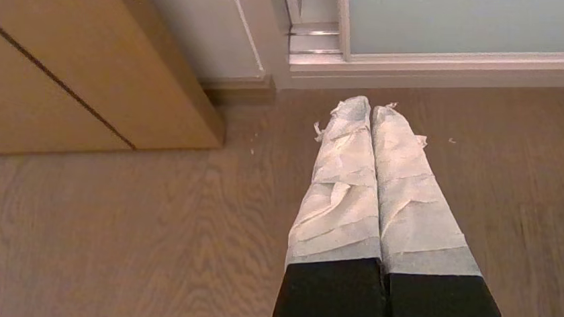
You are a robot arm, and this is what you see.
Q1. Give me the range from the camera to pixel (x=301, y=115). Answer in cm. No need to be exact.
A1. Approx. 82 centimetres.

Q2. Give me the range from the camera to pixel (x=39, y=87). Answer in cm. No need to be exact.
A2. Approx. 62 centimetres.

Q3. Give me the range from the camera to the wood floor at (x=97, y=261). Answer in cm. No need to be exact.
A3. Approx. 78 centimetres.

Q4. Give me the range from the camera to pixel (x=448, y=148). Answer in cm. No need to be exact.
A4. Approx. 75 centimetres.

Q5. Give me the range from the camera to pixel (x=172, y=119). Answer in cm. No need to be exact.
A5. Approx. 70 centimetres.

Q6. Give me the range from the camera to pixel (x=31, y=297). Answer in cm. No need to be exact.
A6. Approx. 77 centimetres.

